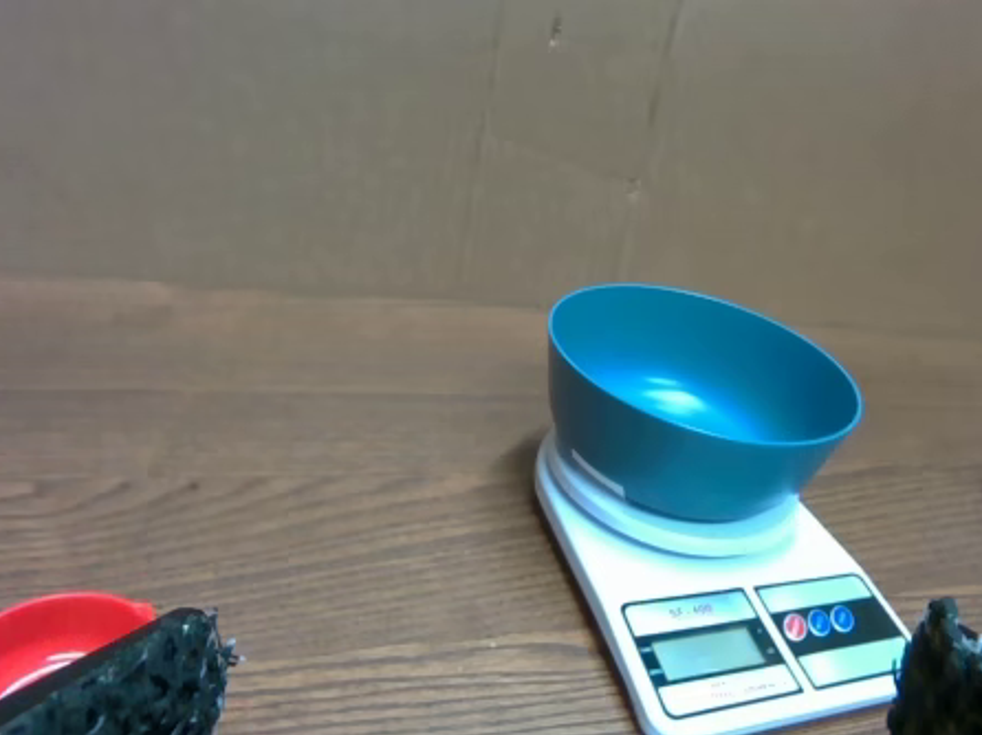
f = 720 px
- If the gripper moves 7in forward, will its fingertips undershoot the blue bowl at <705, 406>? Return a boolean.
- true
- How should the gripper move laterally to line up with the white scale at <754, 630>: to the right or to the left?
- right
- On the screen, to get to the white scale at <754, 630>, which vertical direction does the blue bowl at <705, 406> need to take?
- down
- would moving the gripper left put more distance between it and the blue bowl at <705, 406>? Return a boolean.
- true
